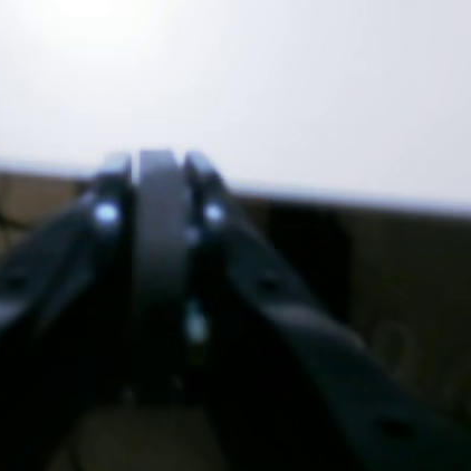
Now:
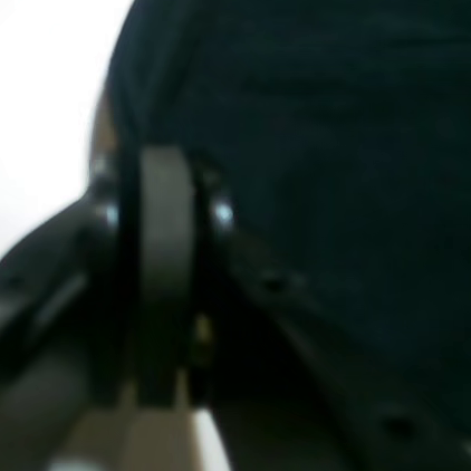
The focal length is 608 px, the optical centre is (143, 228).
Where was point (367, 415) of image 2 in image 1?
on the gripper
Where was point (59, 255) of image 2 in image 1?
on the gripper
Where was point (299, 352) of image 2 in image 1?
on the gripper
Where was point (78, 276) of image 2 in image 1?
on the gripper
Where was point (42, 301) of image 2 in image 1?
on the gripper
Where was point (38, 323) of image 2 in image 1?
on the gripper
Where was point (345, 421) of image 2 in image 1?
on the gripper
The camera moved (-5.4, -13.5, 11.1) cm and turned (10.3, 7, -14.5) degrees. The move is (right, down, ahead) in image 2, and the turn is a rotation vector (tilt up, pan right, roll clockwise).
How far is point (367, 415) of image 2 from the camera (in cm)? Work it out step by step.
In image 1: it moves with the camera, so can't triangulate
Depth by eye ≈ 6.3 cm
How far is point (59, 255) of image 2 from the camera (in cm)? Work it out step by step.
In image 1: it moves with the camera, so can't triangulate
Depth by eye ≈ 9.0 cm
